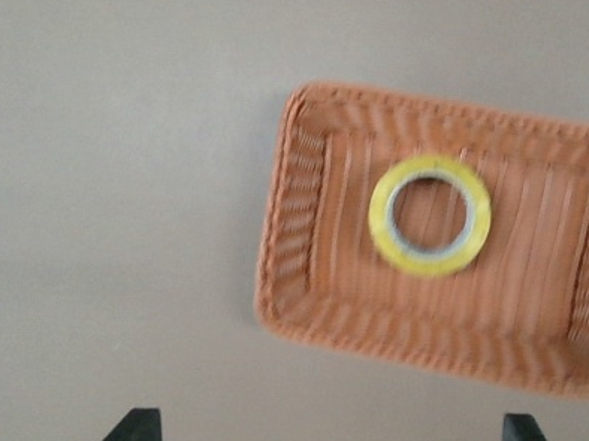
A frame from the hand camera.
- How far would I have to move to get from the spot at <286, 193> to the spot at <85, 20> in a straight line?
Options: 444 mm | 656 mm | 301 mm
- 301 mm
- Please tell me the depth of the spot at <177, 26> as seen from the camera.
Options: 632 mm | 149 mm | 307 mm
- 632 mm
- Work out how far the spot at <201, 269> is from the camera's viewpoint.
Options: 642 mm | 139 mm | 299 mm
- 642 mm
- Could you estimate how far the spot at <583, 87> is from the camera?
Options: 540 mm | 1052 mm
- 540 mm
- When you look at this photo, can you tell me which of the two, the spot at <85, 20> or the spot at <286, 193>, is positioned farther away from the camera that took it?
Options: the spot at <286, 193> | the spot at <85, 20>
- the spot at <85, 20>
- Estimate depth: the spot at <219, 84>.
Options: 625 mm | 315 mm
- 625 mm
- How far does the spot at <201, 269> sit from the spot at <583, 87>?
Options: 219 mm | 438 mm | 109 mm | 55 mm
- 438 mm
